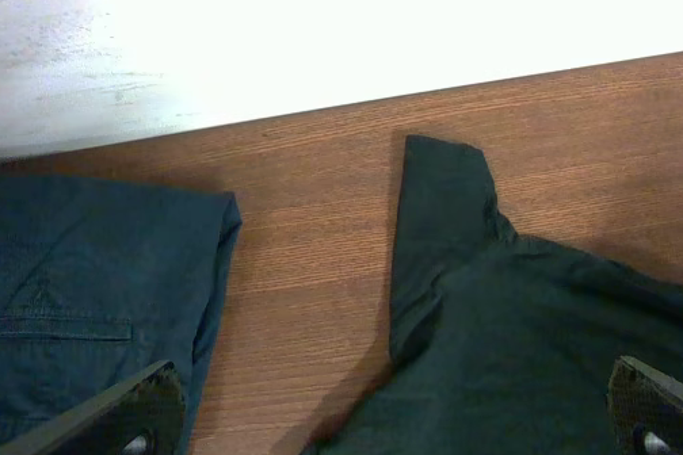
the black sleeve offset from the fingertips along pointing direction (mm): 253
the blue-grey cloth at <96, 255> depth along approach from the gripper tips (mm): 205
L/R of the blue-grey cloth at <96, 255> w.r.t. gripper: left
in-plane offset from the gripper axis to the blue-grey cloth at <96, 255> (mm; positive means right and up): (-220, -86)
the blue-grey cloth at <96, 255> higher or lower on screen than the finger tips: higher
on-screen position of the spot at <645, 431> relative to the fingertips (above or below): below
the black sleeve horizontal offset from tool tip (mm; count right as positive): +41
